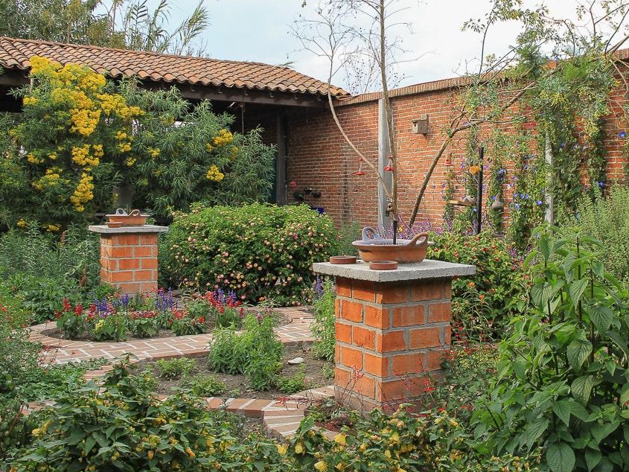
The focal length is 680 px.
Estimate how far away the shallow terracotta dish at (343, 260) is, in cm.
379.3
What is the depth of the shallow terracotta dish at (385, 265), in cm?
332.4
